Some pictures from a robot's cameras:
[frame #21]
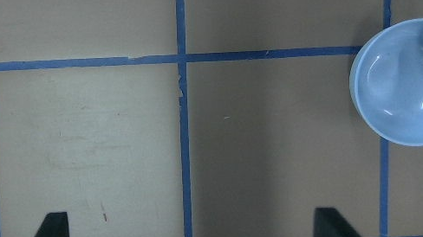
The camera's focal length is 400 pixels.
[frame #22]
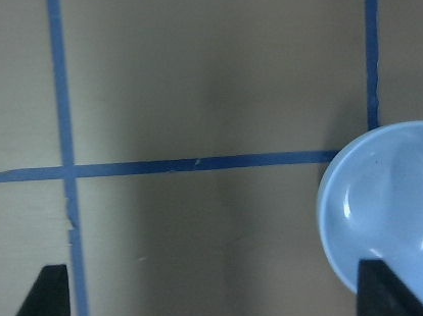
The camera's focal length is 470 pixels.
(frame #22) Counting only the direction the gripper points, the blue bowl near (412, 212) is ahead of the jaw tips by 21.1 cm.
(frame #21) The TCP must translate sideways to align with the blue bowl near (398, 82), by 26.8 cm to the right.
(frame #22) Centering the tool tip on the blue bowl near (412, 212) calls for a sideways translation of 17.5 cm to the right.
